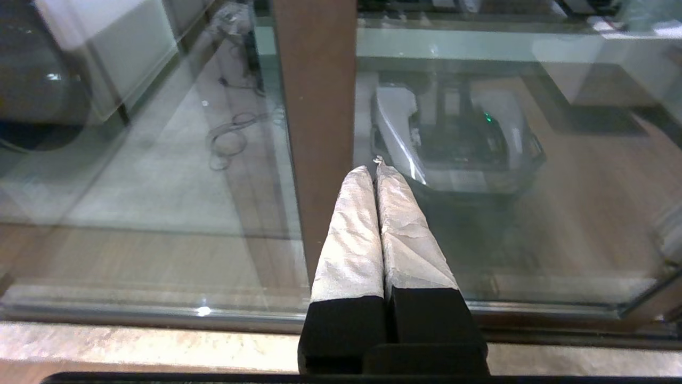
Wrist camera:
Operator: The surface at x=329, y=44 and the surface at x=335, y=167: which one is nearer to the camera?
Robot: It's the surface at x=329, y=44.
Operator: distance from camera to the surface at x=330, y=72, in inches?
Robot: It's about 13.7 inches away.
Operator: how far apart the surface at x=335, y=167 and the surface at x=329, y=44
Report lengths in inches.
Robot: About 6.3 inches.
